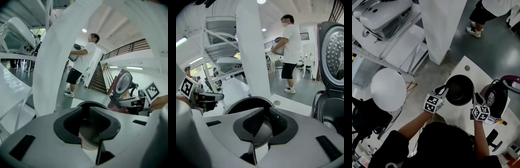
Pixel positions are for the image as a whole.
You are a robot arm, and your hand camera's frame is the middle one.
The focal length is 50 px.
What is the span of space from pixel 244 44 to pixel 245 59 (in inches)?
6.41

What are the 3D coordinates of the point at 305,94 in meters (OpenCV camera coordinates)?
(1.186, 0.283, 0.979)

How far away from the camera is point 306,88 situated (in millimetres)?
1130

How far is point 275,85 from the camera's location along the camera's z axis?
1.74 meters

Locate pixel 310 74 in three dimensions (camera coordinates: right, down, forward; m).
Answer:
(2.577, -0.513, 1.778)

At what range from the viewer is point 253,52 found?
0.48 metres

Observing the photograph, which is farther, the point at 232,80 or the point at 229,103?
the point at 232,80

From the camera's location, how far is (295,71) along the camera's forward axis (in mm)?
2567

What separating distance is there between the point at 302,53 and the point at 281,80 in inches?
158.46

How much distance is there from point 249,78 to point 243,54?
285mm

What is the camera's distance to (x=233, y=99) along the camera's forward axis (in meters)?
0.80

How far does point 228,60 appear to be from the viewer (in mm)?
578

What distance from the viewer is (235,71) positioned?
66.6 centimetres

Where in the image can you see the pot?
[241,106]

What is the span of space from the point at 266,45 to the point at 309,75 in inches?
243.55

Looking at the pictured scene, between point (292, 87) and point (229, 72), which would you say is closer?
point (229, 72)

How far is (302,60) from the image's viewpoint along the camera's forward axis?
309.2 cm
